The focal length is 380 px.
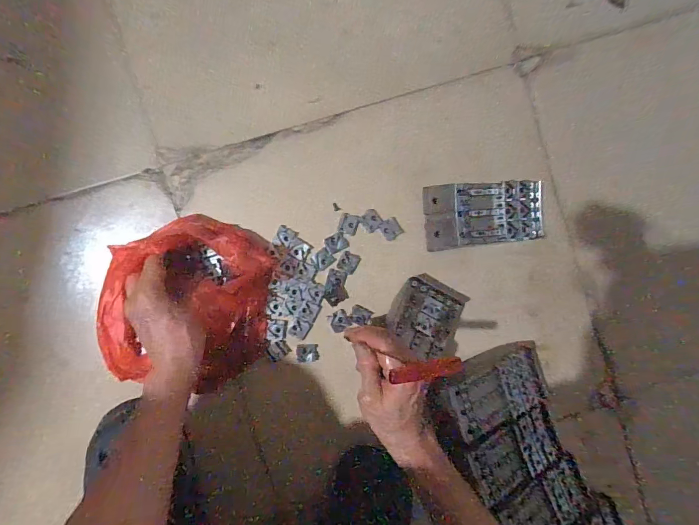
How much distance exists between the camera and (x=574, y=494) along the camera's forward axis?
507 millimetres

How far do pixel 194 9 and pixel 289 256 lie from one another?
329 mm

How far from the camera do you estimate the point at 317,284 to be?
498 mm

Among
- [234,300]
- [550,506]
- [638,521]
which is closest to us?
[234,300]

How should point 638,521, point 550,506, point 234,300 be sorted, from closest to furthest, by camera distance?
point 234,300
point 550,506
point 638,521

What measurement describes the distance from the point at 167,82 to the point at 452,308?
0.467 metres

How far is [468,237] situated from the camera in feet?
1.522

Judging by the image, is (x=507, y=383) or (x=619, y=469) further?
(x=619, y=469)

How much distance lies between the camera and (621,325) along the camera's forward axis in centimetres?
49.9

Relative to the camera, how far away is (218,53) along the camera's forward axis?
1.577 feet

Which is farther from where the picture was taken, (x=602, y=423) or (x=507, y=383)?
(x=602, y=423)

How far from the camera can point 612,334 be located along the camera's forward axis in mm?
520

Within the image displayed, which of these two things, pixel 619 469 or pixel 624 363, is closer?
pixel 624 363

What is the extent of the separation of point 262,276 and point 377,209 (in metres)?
0.174

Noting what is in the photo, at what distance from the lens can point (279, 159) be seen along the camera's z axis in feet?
1.614

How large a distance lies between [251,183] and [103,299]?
228mm

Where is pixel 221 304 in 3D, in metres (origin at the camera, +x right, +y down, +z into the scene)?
(-0.150, 0.049, 0.437)

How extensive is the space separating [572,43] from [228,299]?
57.4 centimetres

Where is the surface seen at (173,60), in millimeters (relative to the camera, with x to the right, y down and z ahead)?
(-225, -258, 480)

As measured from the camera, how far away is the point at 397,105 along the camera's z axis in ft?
1.647

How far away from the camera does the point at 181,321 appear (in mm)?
399

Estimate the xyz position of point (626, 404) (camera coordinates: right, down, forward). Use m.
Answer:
(0.376, 0.192, 0.511)

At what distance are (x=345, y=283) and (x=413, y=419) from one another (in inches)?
7.45
